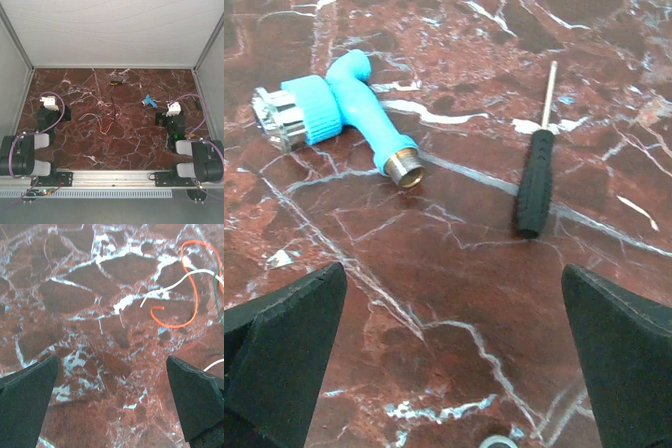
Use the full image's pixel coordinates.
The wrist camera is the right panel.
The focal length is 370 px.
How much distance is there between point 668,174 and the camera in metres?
0.242

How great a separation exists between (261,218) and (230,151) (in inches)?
2.14

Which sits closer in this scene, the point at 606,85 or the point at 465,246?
the point at 465,246

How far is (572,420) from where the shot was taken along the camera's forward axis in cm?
17.9

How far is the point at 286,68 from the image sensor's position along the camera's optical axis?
26.3cm

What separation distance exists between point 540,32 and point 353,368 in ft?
0.915

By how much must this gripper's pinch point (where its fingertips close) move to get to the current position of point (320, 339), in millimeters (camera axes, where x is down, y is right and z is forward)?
(20, -41, -25)

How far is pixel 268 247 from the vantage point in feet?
0.686

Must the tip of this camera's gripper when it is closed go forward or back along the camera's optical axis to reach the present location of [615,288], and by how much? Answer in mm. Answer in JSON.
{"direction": "back", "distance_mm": 39}

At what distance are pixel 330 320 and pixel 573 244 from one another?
14.7cm

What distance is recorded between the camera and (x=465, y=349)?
19.1 centimetres

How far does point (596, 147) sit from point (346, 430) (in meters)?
0.226

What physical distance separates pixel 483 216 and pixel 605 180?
8.6 centimetres

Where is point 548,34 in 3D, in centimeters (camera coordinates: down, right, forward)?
(-15.1, 8.0, 29.0)

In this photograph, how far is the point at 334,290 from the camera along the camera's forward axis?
0.452ft

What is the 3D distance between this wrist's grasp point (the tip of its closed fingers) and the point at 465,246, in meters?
0.067

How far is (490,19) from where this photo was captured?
0.294 meters

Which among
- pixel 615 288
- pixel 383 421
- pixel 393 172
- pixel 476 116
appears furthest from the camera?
pixel 476 116

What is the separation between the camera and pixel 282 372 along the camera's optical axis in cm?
9.8

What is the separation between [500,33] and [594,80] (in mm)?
83

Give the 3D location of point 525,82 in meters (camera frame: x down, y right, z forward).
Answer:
(-0.104, 0.057, 0.268)

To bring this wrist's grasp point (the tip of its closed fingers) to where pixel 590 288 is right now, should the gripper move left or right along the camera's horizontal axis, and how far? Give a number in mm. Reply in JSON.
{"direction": "right", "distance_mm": 49}

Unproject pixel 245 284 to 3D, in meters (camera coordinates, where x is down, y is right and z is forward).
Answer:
(0.033, -0.110, 0.200)

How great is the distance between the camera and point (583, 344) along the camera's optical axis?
12.5cm

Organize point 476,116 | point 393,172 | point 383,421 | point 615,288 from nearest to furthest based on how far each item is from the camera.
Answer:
point 615,288, point 383,421, point 393,172, point 476,116

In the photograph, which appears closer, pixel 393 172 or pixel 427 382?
pixel 427 382

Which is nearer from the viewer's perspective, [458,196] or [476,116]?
[458,196]
